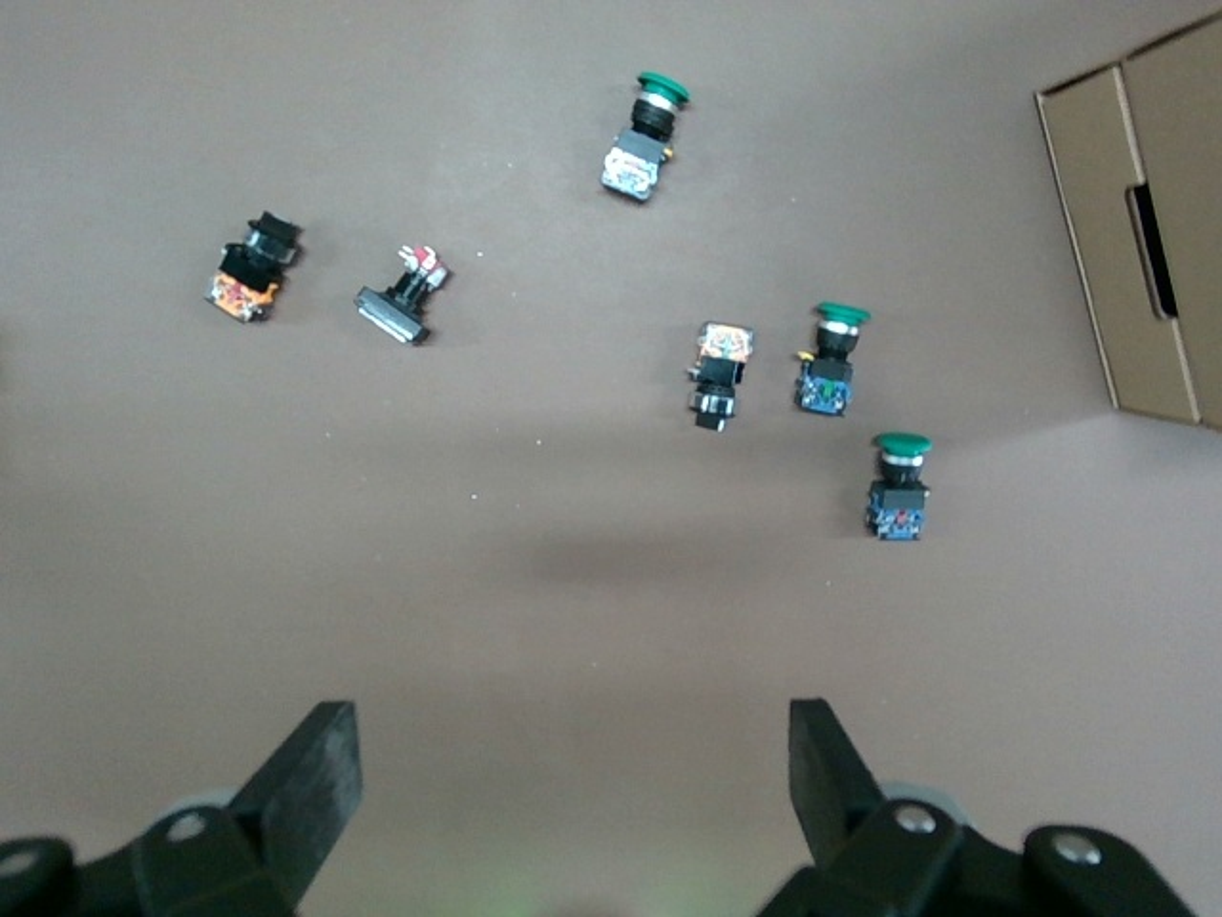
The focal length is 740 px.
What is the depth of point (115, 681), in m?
0.617
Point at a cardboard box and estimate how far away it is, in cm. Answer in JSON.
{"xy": [1135, 125], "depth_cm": 43.9}
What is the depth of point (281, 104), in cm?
51.9
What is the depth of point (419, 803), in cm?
64.1
